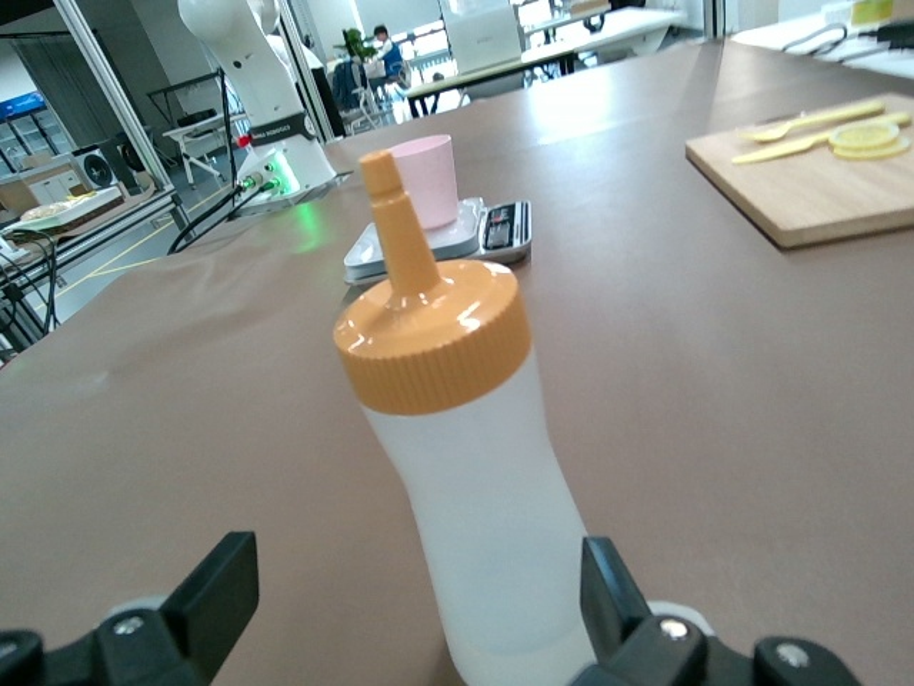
Homework: in the wrist camera image, how far above or below the gripper axis is the bottle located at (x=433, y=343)? Answer: 6.4 cm up
distance left right from fingers to the bottle? Answer: 0.4 cm to the right
Checking: how far is the bottle from my camera right now? Answer: 13.1 cm
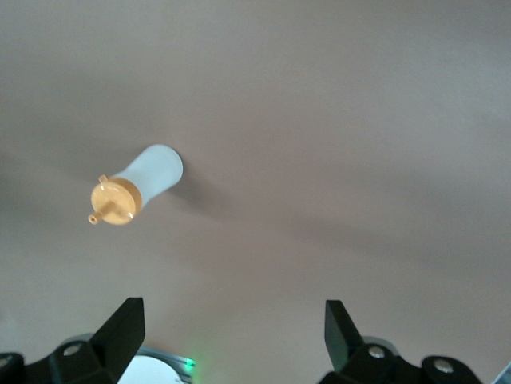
Homework: in the wrist camera image, how far above or below the gripper axis is the bottle? Answer: 3.6 cm up
distance left right from fingers to the bottle? Answer: 14.0 cm to the left
Checking: how far is the bottle from my camera right now? Answer: 34.7 cm
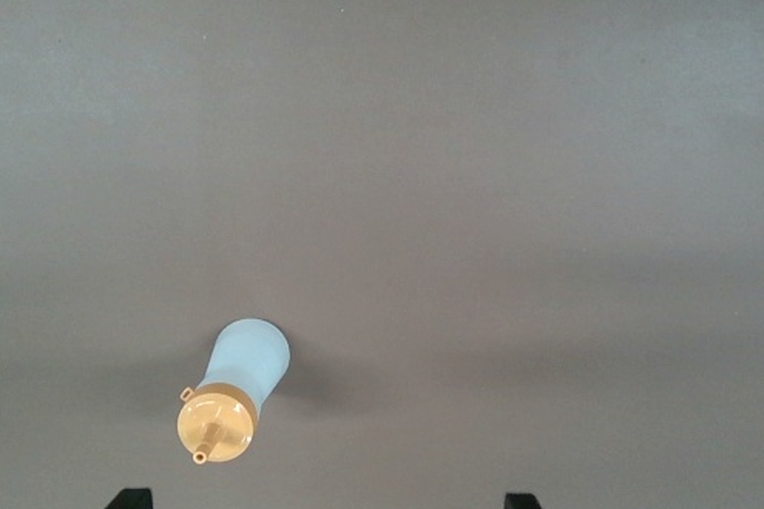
distance left right from fingers to the bottle? Answer: 8.8 cm to the left
Checking: how far is the bottle from my camera right now? Answer: 49.9 cm
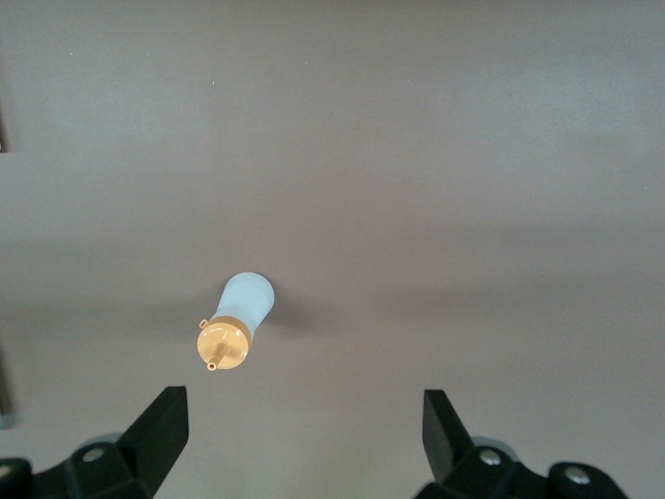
distance left right from fingers to the bottle? Answer: 9.4 cm to the left
Checking: how far is the bottle from my camera right now? Answer: 49.9 cm
